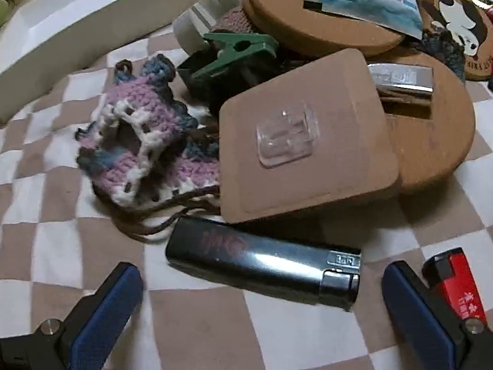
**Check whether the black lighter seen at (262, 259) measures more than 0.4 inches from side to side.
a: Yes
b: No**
a

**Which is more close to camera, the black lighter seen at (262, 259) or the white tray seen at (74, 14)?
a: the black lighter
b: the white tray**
a

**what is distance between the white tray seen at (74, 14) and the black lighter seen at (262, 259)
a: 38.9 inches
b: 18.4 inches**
b

